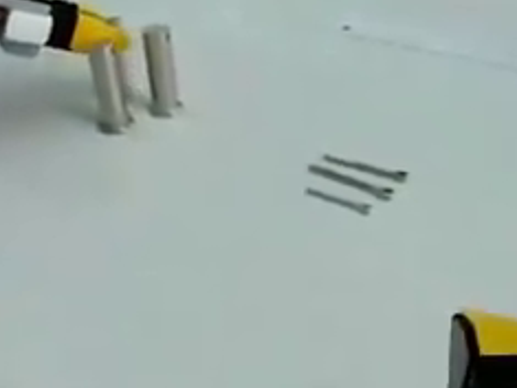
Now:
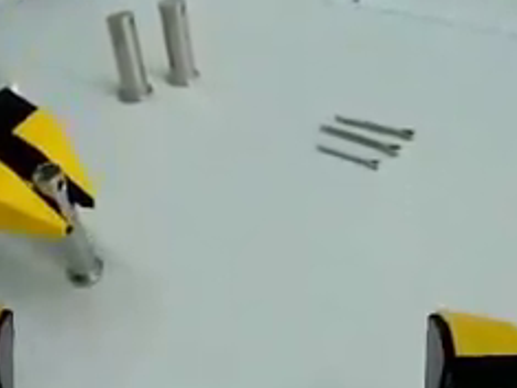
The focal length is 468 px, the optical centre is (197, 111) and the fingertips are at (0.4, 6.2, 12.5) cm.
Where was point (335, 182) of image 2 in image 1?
[325, 225]
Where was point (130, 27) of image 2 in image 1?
[112, 55]
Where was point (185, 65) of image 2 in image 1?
[168, 96]
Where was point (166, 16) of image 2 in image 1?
[149, 44]
